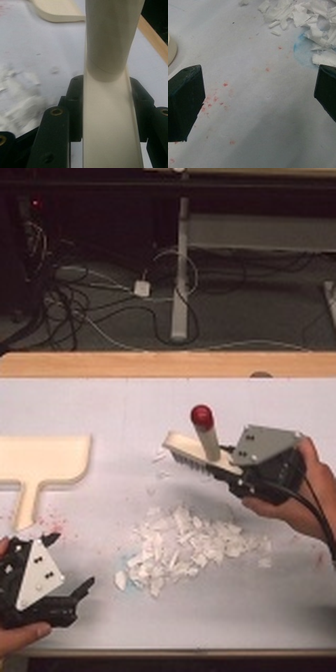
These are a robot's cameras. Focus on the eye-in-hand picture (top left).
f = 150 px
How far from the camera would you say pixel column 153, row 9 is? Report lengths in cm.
It's 136.5 cm away.
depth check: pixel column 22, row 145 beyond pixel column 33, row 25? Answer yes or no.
No.
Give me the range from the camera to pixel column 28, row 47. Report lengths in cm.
Depth: 24.4 cm.
